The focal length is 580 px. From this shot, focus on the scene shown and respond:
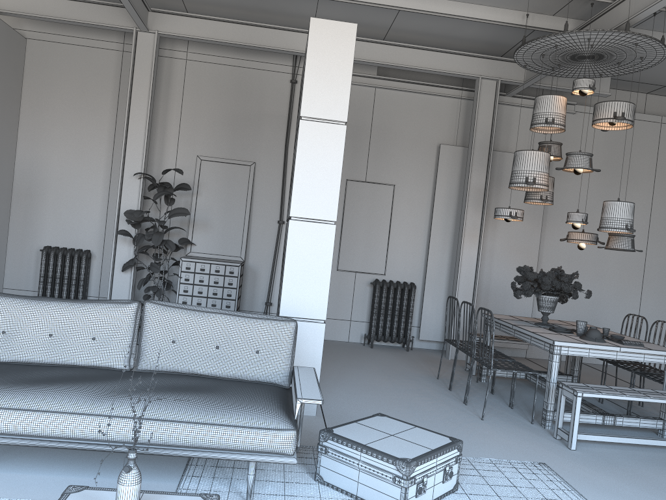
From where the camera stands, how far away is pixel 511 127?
28.2ft

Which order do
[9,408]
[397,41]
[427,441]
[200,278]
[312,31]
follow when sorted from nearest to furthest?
[9,408] → [427,441] → [312,31] → [200,278] → [397,41]

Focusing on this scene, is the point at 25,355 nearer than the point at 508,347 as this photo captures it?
Yes

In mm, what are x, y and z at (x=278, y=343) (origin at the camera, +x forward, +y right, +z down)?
(3765, -354, 609)

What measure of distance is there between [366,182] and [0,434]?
6187 millimetres

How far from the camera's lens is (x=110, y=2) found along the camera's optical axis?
734 centimetres

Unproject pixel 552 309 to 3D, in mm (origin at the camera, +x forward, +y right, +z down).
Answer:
(6098, 2321, 629)

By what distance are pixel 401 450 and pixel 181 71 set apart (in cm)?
655

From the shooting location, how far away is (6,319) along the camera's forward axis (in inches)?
141

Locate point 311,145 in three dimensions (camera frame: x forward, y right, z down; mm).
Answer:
(4713, -178, -853)

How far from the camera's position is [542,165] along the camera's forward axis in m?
6.01

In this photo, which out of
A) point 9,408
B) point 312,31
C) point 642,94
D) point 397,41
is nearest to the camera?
point 9,408

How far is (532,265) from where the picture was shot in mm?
8501

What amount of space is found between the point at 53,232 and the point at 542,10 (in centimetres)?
691

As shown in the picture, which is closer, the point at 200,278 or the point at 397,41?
the point at 200,278

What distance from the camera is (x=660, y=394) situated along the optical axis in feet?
15.7

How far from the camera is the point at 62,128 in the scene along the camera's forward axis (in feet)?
26.2

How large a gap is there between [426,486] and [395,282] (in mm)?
5297

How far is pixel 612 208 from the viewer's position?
5.51 m

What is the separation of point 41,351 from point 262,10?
5499 mm

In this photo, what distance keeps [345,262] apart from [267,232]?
1.20 meters

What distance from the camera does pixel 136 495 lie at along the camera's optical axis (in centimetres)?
214

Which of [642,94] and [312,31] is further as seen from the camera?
[642,94]
